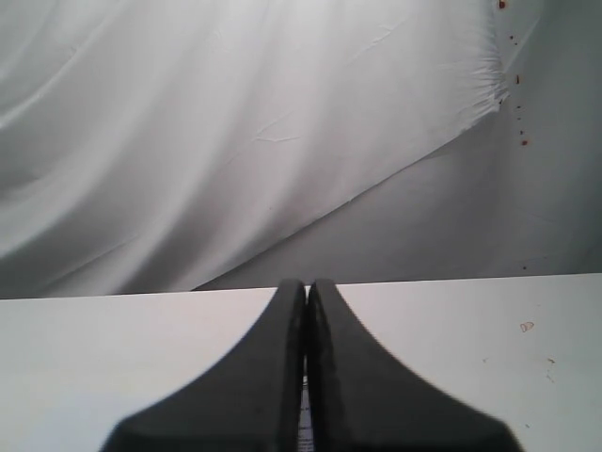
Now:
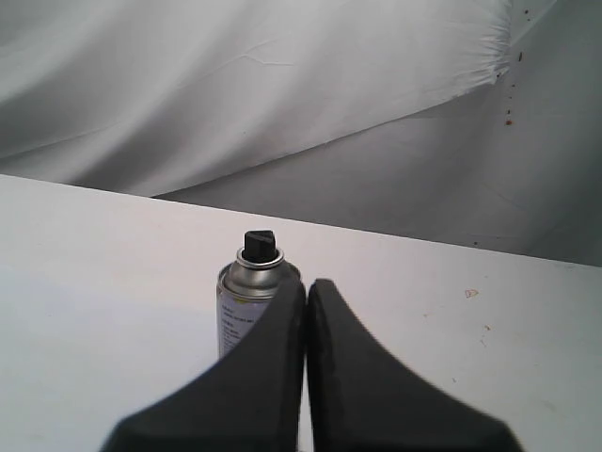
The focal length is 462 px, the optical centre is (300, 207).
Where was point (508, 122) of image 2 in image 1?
[524, 143]
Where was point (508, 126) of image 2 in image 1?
[524, 147]
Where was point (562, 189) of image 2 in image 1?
[598, 196]
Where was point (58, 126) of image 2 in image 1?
[100, 240]
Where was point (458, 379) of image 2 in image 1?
[531, 424]
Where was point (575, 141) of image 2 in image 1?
[597, 146]
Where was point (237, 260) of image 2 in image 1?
hidden
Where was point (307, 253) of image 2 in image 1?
hidden
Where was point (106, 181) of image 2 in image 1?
[151, 281]
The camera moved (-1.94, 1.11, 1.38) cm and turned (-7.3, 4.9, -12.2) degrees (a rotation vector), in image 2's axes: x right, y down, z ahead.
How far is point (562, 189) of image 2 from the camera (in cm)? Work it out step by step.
In image 1: (598, 196)
Lens distortion: small
Corrected for the turn = (598, 196) rotated by (7.3, -4.9, 12.2) degrees = (548, 196)
Parallax in x = 548 - 562 = -14 px
Pixels from centre = 548 - 300 = 248 px
Depth = (focal length * move right - pixels from centre * move ahead) / parallax = (462 * (-1.94) - 248 * 1.38) / (-14) = (-896.28 - 342.24) / (-14) = -1238.52 / (-14) = 88.5 cm
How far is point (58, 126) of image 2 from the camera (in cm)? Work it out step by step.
In image 1: (100, 240)
Lens distortion: small
Corrected for the turn = (100, 240) rotated by (7.3, -4.9, 12.2) degrees = (54, 132)
Parallax in y = 132 - 126 = 6 px, too small to triangulate
Depth by eye ~ 114.0 cm
